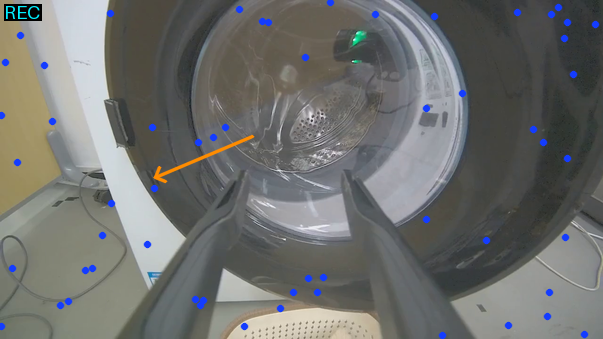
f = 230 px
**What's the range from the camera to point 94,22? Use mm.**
Close to 254 mm.

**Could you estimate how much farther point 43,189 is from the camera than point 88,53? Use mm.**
About 508 mm further away.

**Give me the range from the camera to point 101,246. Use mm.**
Depth: 681 mm.

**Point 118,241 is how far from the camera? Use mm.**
The camera is 699 mm from point 118,241.

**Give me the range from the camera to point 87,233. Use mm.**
Approximately 719 mm.

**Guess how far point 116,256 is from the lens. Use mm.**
I'd say 653 mm.

